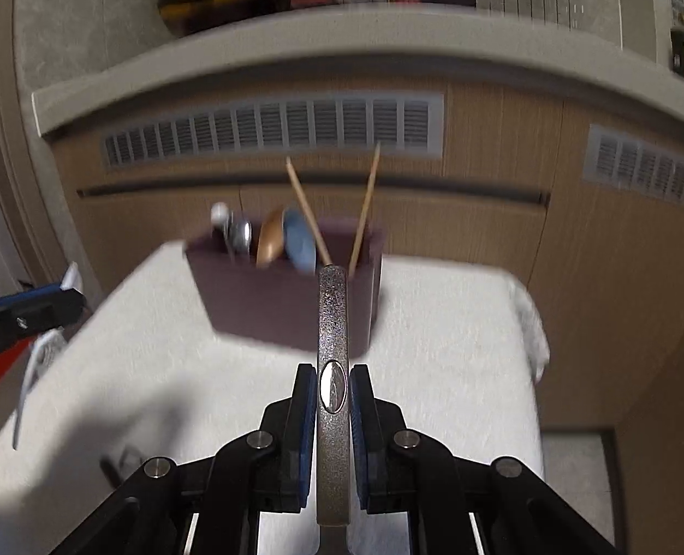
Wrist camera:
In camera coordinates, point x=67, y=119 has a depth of 426 millimeters.
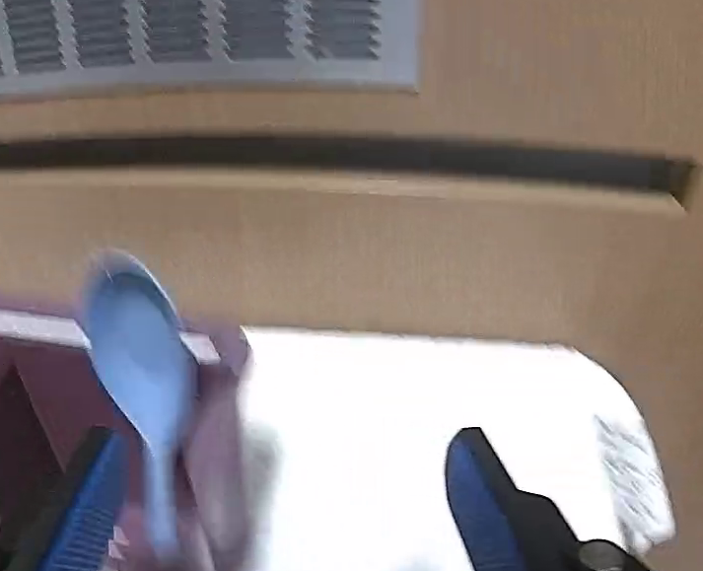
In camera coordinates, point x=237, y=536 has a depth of 242 millimeters.
